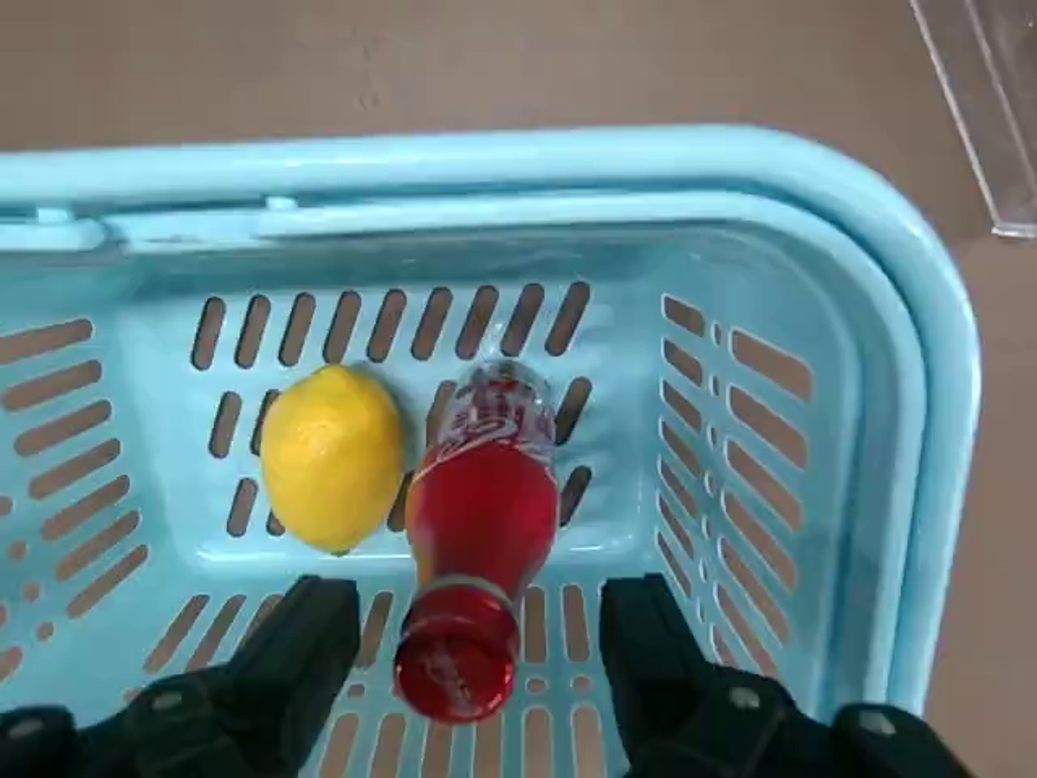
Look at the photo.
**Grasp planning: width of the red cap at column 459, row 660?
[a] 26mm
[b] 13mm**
a

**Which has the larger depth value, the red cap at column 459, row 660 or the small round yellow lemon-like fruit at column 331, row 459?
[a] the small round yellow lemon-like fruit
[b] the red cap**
a

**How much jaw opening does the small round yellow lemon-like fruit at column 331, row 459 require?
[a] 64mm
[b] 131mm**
a

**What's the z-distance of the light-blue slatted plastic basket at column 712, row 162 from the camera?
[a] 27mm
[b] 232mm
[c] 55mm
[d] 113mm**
d

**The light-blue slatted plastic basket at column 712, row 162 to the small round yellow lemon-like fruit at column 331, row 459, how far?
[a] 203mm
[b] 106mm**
a

